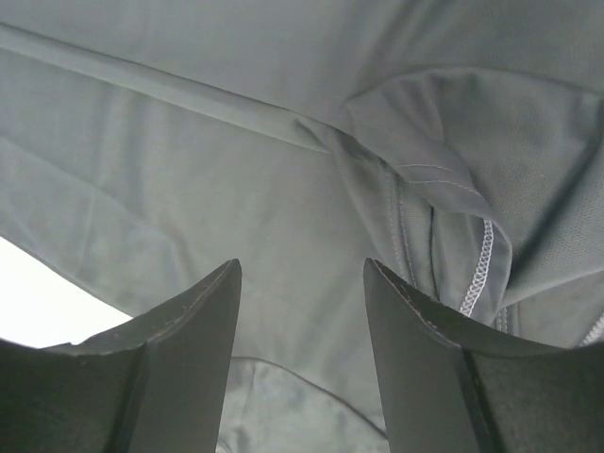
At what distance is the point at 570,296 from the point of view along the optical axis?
19.4 centimetres

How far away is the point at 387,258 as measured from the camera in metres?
0.209

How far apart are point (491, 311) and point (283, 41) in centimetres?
18.5

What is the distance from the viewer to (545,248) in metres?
0.186

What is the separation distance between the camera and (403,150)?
0.588 feet

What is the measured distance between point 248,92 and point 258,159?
1.47 inches

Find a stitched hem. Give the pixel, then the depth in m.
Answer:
[481,263], 0.199 m

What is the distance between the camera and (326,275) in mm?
230

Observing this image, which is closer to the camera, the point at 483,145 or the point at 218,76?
the point at 483,145

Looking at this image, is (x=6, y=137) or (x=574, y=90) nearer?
(x=574, y=90)

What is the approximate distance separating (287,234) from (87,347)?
0.548 ft

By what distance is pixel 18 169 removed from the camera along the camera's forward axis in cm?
27.8

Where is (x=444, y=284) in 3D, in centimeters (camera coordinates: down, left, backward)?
(3.0, -8.0, -20.8)

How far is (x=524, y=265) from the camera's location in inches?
7.58

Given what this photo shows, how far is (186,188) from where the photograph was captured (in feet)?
0.783

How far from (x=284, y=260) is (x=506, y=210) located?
12.8cm

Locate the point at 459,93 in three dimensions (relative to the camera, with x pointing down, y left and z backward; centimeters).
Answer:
(-6.5, -7.4, -17.3)

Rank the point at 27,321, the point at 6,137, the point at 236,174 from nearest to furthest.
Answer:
the point at 236,174 < the point at 6,137 < the point at 27,321
